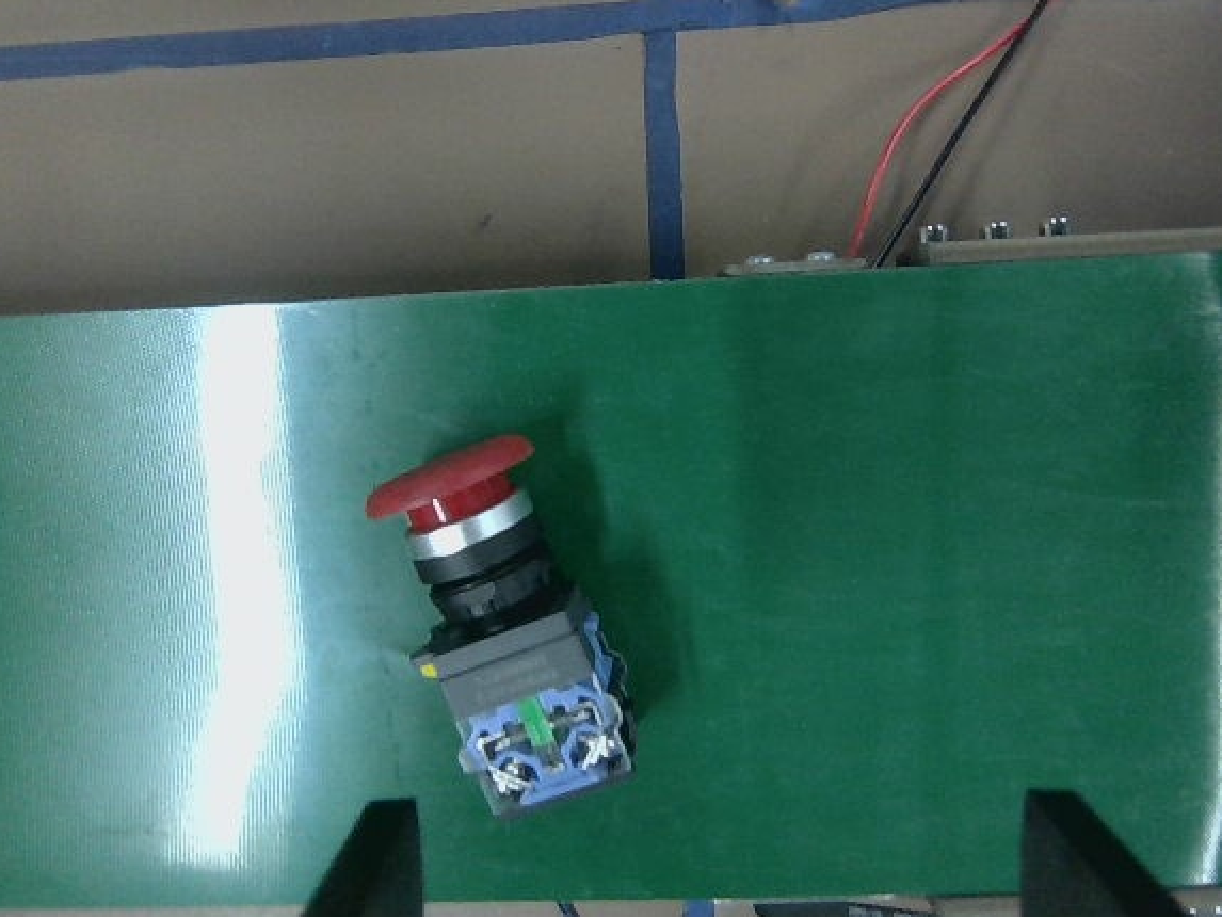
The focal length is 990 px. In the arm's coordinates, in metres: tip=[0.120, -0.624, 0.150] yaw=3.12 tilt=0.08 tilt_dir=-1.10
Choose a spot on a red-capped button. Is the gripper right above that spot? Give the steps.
Red-capped button: at (463, 483)
Where the gripper would land: (707, 691)
Offset right in the picture ≈ -0.053 m
Offset up in the picture ≈ 0.054 m
Picture right, in the arm's axes = (cos(yaw), sin(yaw)) = (cos(3.12), sin(3.12)) = (-1.000, 0.022)
Picture up, in the arm's axes = (-sin(yaw), cos(yaw)) = (-0.022, -1.000)
Move = offset right * picture right + offset up * picture up = -0.053 * (-1.000, 0.022) + 0.054 * (-0.022, -1.000) = (0.052, -0.055) m
Target = tip + move = (0.120, -0.624) + (0.052, -0.055) = (0.172, -0.679) m
Distance to move = sqrt(0.052^2 + (-0.055)^2) = 0.076 m
Lined up (within 0.02 m)? 0.076 >= 0.02, so no
